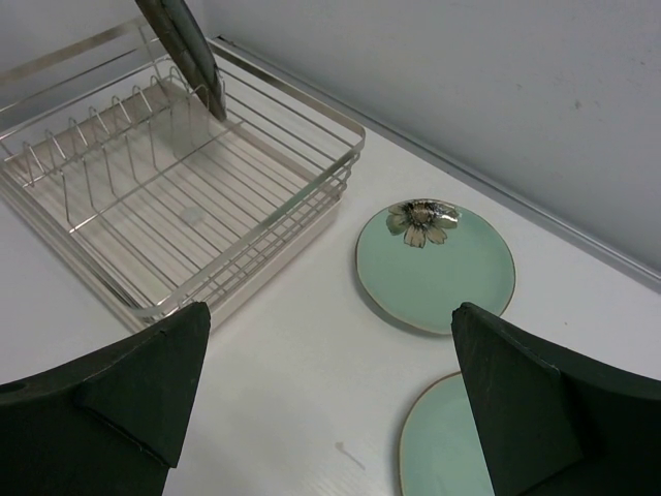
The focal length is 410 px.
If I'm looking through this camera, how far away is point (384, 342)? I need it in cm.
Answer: approximately 45.9 centimeters
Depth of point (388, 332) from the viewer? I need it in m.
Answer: approximately 0.467 meters
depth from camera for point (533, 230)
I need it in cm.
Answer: approximately 56.5 centimeters
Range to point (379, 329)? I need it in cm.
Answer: approximately 46.8 centimeters
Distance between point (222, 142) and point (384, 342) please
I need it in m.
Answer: approximately 0.376 meters
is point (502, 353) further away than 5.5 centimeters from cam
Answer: yes
